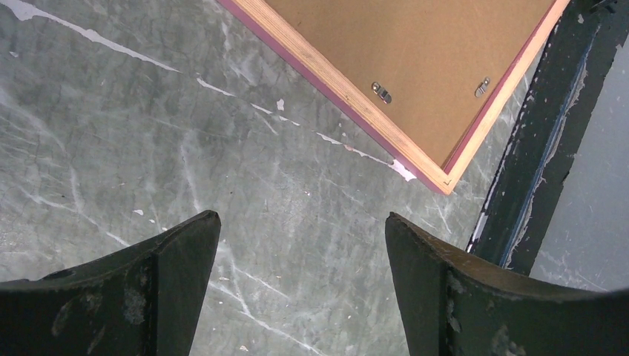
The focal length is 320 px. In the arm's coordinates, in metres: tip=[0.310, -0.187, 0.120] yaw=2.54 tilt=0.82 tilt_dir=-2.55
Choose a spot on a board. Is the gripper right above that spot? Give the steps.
Board: at (424, 48)
Going straight down, the gripper lands at: (254, 183)
Offset right in the picture ~ 0.148 m
Offset up in the picture ~ 0.114 m
Picture right, in the arm's axes = (cos(yaw), sin(yaw)) = (cos(2.54), sin(2.54)) = (-0.824, 0.566)
Picture up, in the arm's axes = (-sin(yaw), cos(yaw)) = (-0.566, -0.824)
Move = offset right * picture right + offset up * picture up = 0.148 * (-0.824, 0.566) + 0.114 * (-0.566, -0.824) = (-0.186, -0.010) m
Target = tip + move = (0.310, -0.187) + (-0.186, -0.010) = (0.124, -0.197) m
Distance to move = sqrt((-0.186)**2 + (-0.010)**2) = 0.186 m
Lined up (within 0.02 m)? 0.186 >= 0.02, so no
